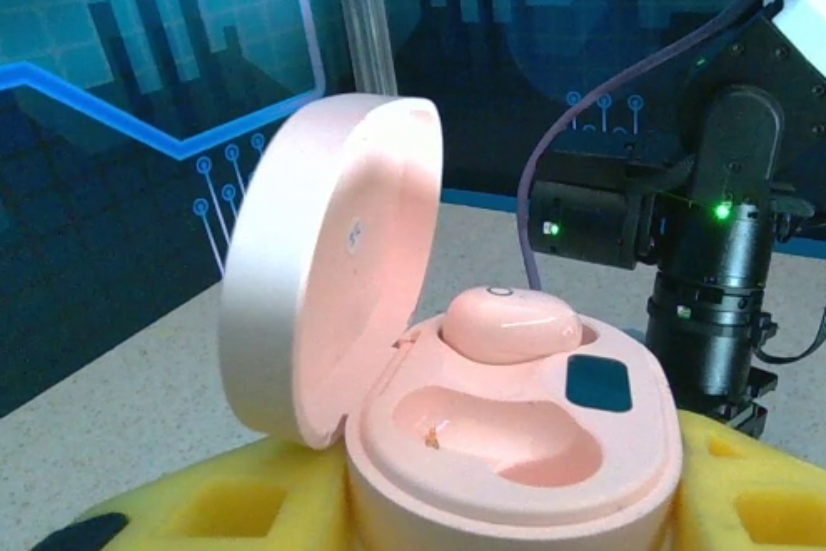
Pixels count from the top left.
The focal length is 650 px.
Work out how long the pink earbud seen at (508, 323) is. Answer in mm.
21 mm.
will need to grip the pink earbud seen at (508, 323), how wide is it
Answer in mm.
11 mm.
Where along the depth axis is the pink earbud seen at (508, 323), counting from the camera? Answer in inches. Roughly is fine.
4 in.
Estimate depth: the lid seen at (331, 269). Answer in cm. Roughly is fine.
8 cm.
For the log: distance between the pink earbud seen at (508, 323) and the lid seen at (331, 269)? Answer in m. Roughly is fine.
0.03 m.
